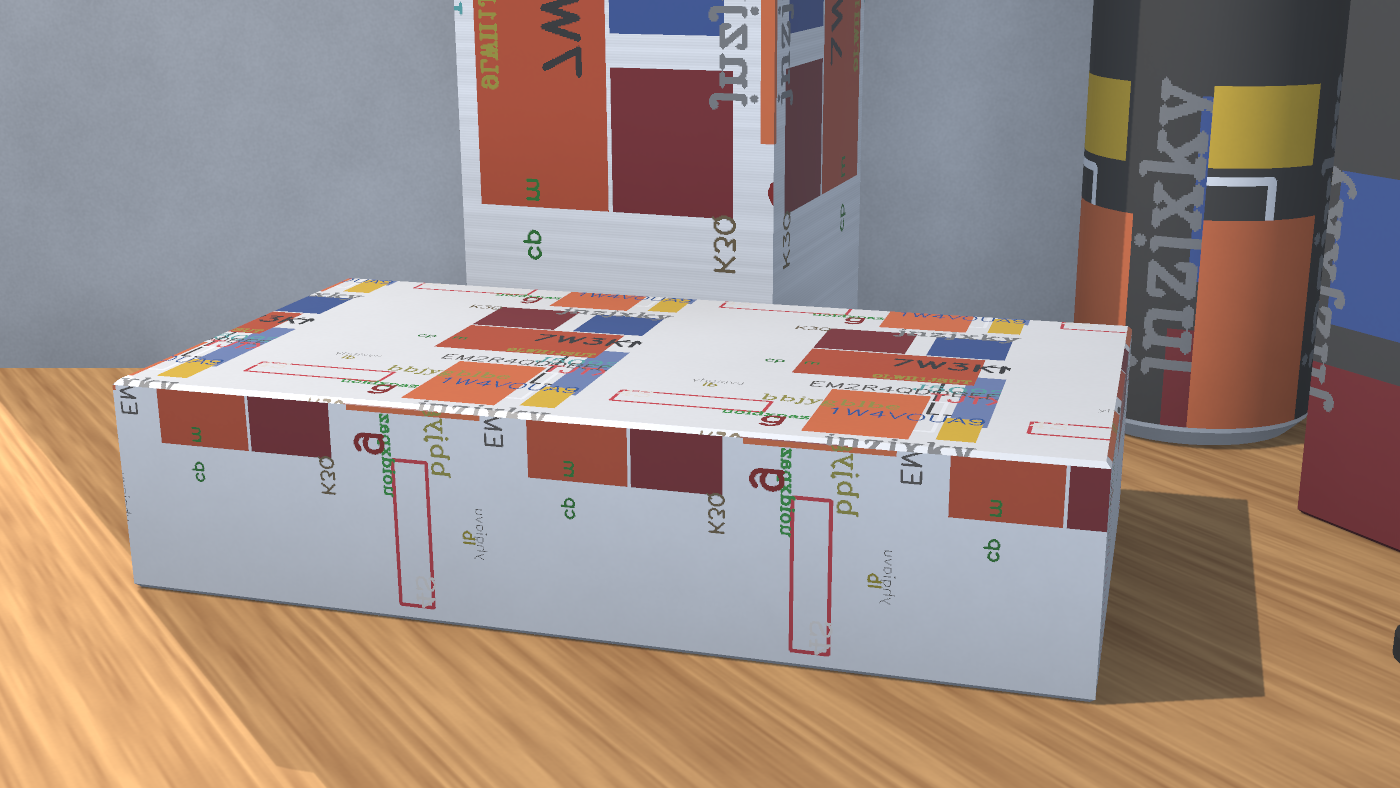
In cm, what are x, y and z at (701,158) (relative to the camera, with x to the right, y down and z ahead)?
(0.0, -4.6, 32.2)

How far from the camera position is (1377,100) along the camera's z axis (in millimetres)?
287

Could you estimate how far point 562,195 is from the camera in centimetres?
33.5

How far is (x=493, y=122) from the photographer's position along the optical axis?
13.22 inches

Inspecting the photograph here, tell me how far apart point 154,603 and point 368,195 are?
15.5 cm

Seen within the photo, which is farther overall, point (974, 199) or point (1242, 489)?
point (974, 199)

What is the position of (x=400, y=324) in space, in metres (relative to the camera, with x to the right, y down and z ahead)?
(-0.056, -0.013, 0.309)

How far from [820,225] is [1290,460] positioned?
4.36 inches

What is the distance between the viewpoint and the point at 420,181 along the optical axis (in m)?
0.41

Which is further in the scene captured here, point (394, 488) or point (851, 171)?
point (851, 171)

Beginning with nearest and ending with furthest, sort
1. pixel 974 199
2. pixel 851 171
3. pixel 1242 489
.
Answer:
pixel 1242 489 < pixel 851 171 < pixel 974 199

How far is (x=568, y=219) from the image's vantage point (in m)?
0.34

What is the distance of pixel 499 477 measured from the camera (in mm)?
258

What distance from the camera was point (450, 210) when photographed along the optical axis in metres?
0.41

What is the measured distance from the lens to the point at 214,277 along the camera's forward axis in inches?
16.27

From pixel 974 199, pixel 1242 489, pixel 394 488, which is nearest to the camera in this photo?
pixel 394 488

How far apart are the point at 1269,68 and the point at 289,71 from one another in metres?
0.23

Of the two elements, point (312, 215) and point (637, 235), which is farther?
point (312, 215)

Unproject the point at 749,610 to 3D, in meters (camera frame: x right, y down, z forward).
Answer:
(0.008, 0.033, 0.252)

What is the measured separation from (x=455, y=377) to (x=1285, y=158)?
0.18 meters

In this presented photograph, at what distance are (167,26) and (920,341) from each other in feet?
0.69

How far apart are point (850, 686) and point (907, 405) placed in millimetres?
45

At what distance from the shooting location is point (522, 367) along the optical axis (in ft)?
0.92
